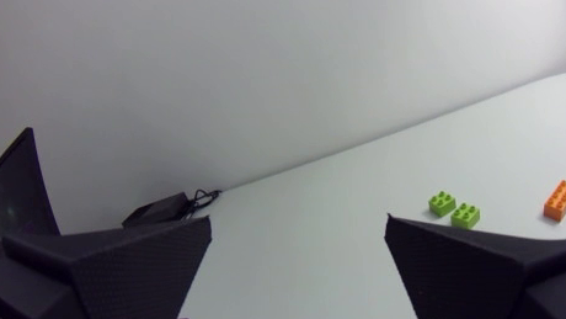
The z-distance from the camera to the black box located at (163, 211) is 79 centimetres.
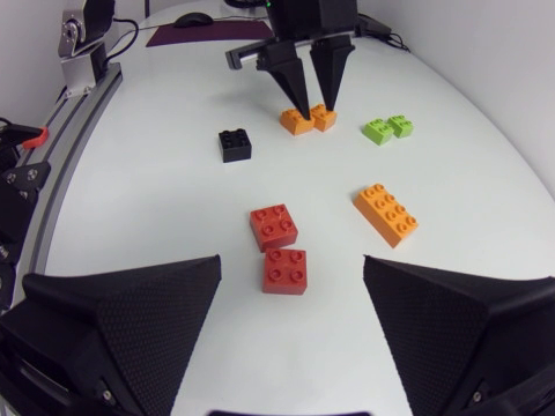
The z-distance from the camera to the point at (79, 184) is 24 centimetres.
